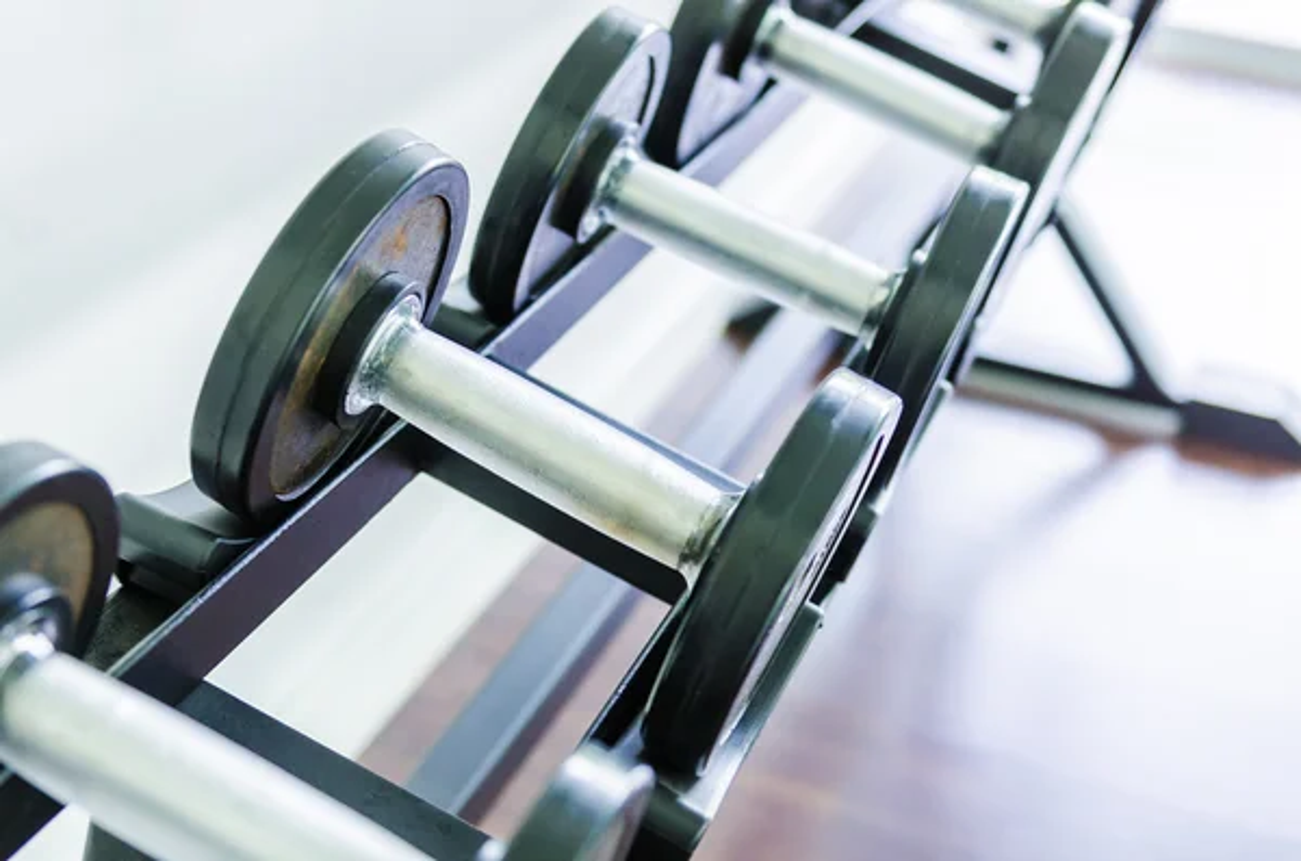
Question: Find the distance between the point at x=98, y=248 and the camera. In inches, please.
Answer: The scene depth at the point at x=98, y=248 is 33 inches.

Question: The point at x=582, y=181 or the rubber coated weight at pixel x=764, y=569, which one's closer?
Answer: Of the rubber coated weight at pixel x=764, y=569 and the point at x=582, y=181, the camera is closer to the rubber coated weight at pixel x=764, y=569.

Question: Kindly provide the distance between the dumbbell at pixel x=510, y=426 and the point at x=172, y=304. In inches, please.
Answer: The distance from the dumbbell at pixel x=510, y=426 to the point at x=172, y=304 is 9 inches.

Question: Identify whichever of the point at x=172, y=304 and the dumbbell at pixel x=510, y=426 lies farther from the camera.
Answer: Of the point at x=172, y=304 and the dumbbell at pixel x=510, y=426, the more remote from the camera is the point at x=172, y=304.

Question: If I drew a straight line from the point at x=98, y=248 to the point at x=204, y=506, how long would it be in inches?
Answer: The straight-line distance between the point at x=98, y=248 and the point at x=204, y=506 is 6 inches.

